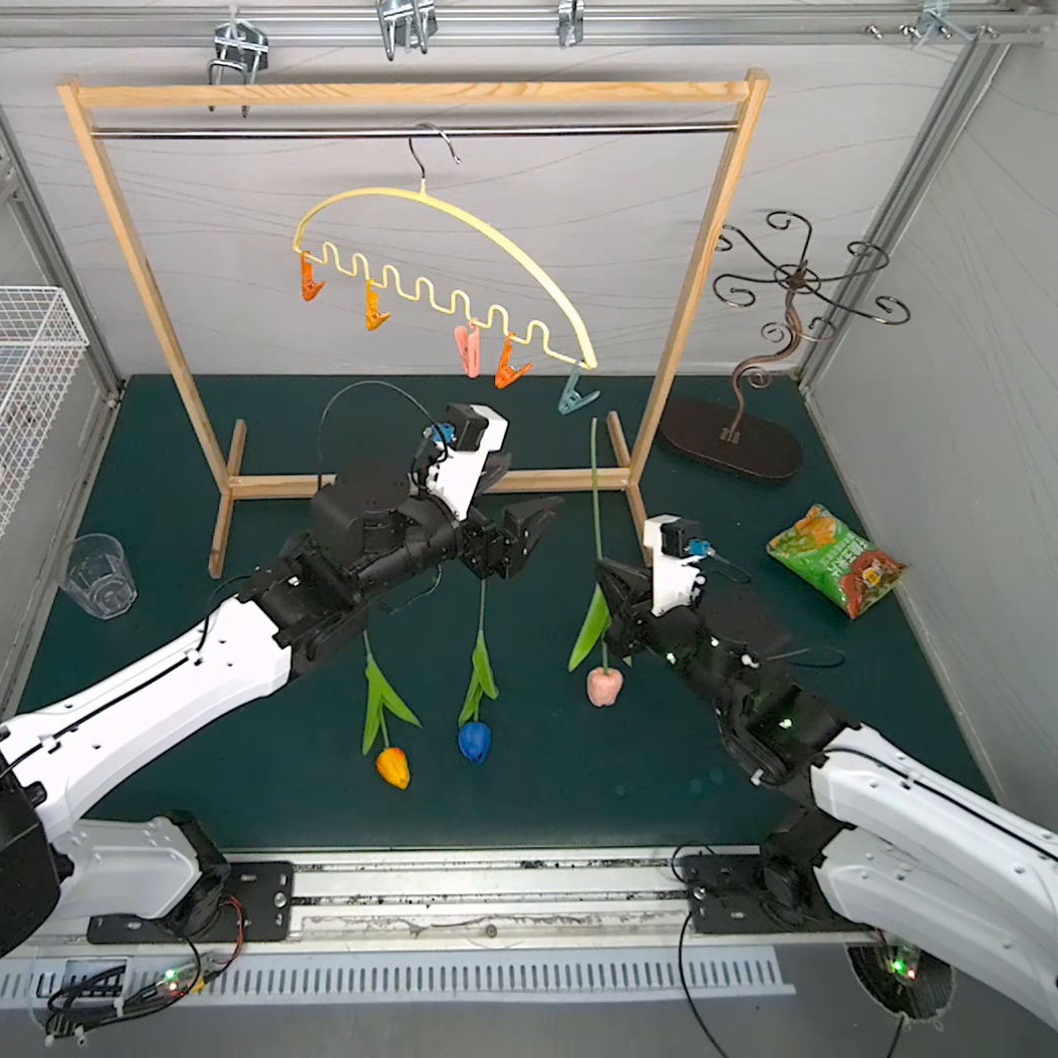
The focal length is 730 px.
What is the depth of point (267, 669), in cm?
51.2
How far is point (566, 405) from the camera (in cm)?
76.5
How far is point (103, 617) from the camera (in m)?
0.96
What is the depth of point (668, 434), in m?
1.15
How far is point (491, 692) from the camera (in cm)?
85.1
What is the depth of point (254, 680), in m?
0.51
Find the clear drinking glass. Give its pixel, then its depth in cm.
(97, 578), 99.2 cm
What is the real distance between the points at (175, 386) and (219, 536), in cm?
23.5
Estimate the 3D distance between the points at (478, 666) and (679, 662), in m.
0.28
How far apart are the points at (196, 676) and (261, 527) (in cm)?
57.8
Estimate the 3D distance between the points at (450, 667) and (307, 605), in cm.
40.3
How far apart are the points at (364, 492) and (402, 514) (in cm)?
3.3
